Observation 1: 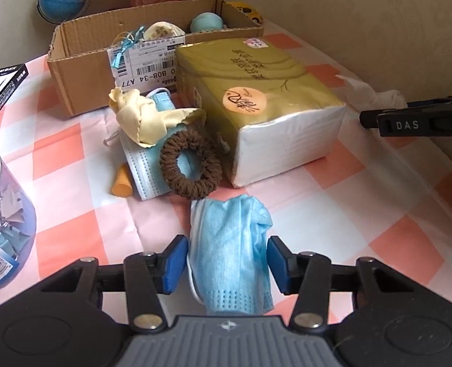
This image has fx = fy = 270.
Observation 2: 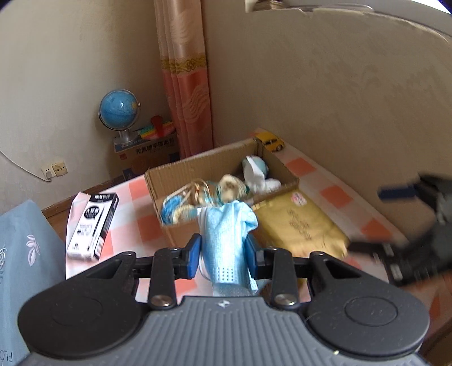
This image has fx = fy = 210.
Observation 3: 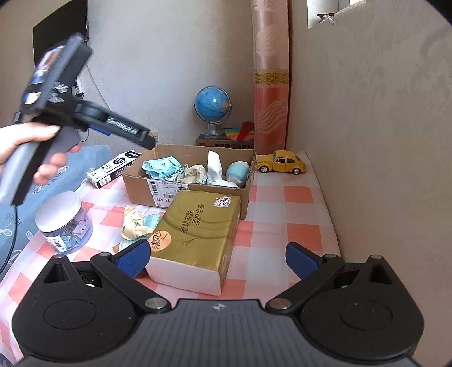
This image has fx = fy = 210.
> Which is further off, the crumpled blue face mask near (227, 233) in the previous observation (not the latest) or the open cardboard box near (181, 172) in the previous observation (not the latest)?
The open cardboard box is further away.
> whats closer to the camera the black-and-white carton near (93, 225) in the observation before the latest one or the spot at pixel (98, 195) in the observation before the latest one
The black-and-white carton near (93, 225) in the observation before the latest one is in front.
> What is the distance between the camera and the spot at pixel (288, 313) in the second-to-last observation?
5.4 cm, roughly.
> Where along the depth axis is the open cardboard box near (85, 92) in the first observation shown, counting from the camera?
The depth is 23.2 cm.
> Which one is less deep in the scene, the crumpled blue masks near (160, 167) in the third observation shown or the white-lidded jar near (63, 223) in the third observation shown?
The white-lidded jar is nearer the lens.
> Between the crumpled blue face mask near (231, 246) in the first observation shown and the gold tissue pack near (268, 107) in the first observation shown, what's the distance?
Around 9.4 cm.
